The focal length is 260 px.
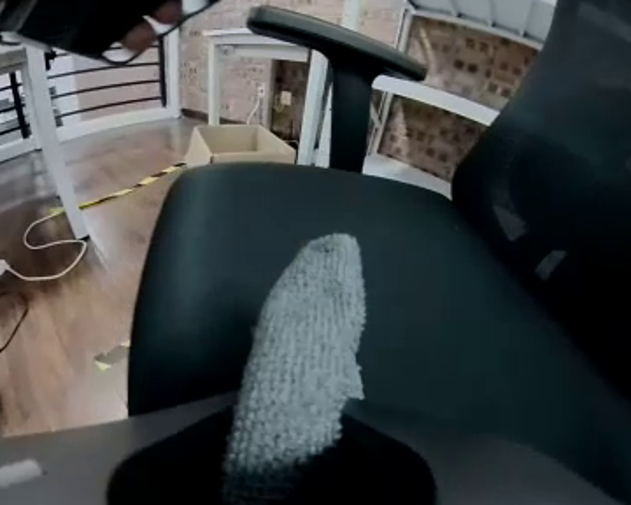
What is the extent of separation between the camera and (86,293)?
2.080ft

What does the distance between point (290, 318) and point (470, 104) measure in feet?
3.178

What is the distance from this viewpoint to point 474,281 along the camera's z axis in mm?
266

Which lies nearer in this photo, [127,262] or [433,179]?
[127,262]

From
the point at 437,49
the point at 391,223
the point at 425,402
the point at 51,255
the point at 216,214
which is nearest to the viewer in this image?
the point at 425,402

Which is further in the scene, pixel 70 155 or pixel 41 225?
pixel 70 155

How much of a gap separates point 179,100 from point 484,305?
3.209m

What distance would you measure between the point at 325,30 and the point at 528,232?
0.376 metres

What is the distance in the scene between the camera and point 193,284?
0.158m

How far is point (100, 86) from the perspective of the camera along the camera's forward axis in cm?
186.2

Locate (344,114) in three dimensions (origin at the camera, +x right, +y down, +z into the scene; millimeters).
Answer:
(43, -190, 346)

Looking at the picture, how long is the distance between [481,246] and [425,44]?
1422 millimetres

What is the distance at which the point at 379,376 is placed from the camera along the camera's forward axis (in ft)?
0.497

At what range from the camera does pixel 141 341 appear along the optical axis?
131mm

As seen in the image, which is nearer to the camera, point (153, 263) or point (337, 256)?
point (337, 256)

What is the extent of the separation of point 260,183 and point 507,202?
36.8 centimetres

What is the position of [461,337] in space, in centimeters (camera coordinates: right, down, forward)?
(11.8, 6.7, 19.6)

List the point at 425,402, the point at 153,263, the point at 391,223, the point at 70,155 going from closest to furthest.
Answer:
the point at 425,402
the point at 153,263
the point at 391,223
the point at 70,155

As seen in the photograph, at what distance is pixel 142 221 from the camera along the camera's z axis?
0.958 m

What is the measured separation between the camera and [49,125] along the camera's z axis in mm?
540

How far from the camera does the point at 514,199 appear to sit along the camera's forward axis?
0.357 meters

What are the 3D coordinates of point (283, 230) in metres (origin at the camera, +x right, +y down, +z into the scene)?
(-0.027, -0.019, 0.221)

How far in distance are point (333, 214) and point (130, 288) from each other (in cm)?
74.1
